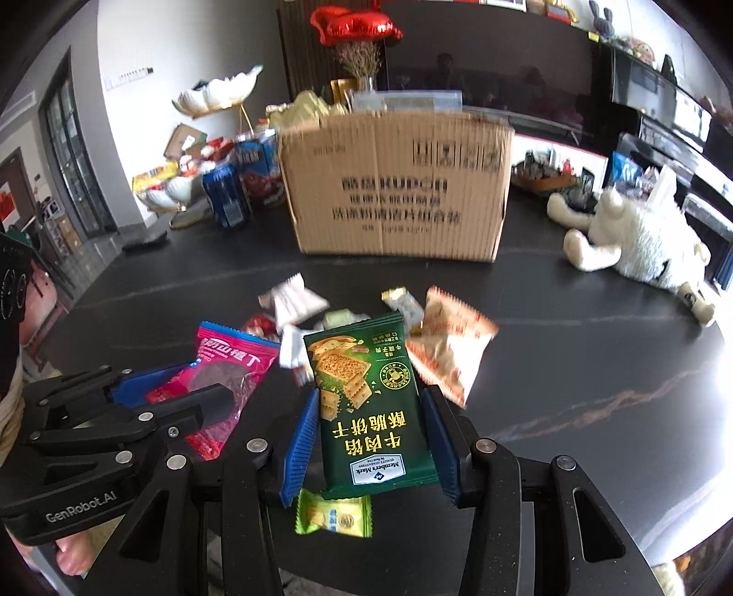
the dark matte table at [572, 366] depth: 20.2 cm.
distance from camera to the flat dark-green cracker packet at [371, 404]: 11.4 cm.
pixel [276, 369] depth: 23.1 cm.
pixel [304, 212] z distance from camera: 29.2 cm.
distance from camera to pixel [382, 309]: 26.9 cm.
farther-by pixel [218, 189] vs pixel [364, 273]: 5.7 cm.
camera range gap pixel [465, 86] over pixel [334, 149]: 88.0 cm.
